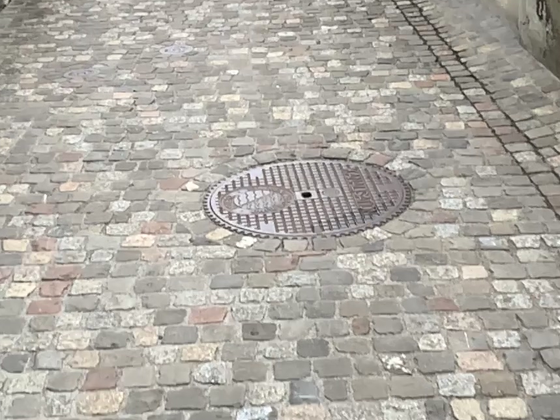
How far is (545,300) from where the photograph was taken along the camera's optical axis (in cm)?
295

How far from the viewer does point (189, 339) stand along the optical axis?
285cm

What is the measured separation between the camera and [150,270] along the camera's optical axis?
3253mm

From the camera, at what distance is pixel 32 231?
11.7ft

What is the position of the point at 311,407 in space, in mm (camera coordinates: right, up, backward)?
(74, -470, -2514)

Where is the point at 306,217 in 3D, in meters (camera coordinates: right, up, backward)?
(0.09, -0.02, -3.58)

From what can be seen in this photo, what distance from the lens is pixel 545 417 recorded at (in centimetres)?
243

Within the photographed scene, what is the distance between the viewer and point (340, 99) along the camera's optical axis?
15.6 ft

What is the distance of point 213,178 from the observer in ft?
13.0

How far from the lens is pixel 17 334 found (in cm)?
291

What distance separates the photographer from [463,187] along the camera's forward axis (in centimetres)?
374
